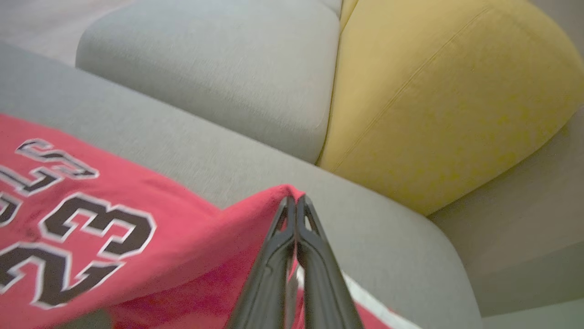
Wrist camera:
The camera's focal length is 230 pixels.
What's the depth of the spot at pixel <514, 131> in this frame?
(A) 32.7 cm
(B) 70.6 cm
(C) 329.1 cm
(D) 152.4 cm
=> (A)
Which is closer to the camera if you compare the spot at pixel <133, 227> and the spot at pixel <75, 147>?
(A) the spot at pixel <133, 227>
(B) the spot at pixel <75, 147>
=> (A)
Quick one: the spot at pixel <72, 230> or the spot at pixel <191, 106>, which is farther out from the camera?
(A) the spot at pixel <191, 106>
(B) the spot at pixel <72, 230>
=> (A)
For this image, determine the depth of the spot at pixel <424, 121>.
(A) 34.5 cm
(B) 24.2 cm
=> (A)
Along the viewing direction, how far away is the spot at pixel <170, 220>?
(A) 85.4 cm
(B) 21.0 cm
(C) 172.4 cm
(D) 42.4 cm
=> (B)
